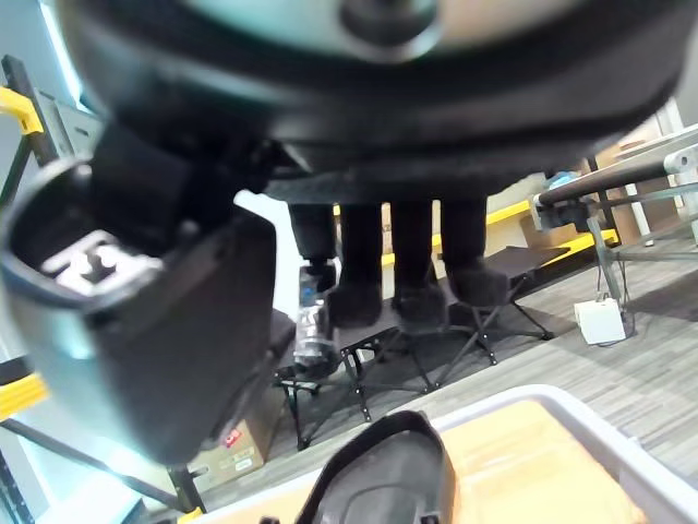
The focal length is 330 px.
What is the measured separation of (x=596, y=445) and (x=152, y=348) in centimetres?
37.1

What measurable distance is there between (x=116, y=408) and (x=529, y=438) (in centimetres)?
34.6

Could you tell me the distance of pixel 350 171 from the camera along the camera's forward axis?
0.206 ft

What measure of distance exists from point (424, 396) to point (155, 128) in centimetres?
164.2

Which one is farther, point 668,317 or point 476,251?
point 668,317

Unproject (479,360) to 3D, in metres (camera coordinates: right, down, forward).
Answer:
(0.621, 0.459, 1.663)

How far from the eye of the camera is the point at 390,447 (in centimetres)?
36.4

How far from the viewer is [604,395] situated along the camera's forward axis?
3.714 feet

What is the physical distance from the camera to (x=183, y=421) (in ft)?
0.269

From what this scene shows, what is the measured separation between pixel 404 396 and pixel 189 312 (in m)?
1.666

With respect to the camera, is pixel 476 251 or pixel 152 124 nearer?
pixel 152 124

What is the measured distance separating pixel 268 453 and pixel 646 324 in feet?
5.891

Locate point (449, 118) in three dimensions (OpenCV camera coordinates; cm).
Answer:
(1.5, -2.3, 5.1)

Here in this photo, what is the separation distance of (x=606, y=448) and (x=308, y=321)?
0.319m

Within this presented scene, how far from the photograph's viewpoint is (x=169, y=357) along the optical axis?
0.228 ft

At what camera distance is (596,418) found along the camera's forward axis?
1.037ft

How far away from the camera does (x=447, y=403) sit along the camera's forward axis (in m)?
1.418

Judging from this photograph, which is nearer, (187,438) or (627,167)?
(187,438)

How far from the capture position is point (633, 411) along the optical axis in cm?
101.9

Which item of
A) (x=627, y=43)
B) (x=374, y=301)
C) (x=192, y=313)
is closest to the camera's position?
(x=627, y=43)

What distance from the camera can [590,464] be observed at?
256mm

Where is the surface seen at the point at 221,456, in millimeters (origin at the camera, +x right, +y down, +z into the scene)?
(-627, 874, 1546)

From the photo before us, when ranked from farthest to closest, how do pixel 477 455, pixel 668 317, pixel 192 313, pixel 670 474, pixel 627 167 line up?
pixel 668 317
pixel 627 167
pixel 477 455
pixel 670 474
pixel 192 313
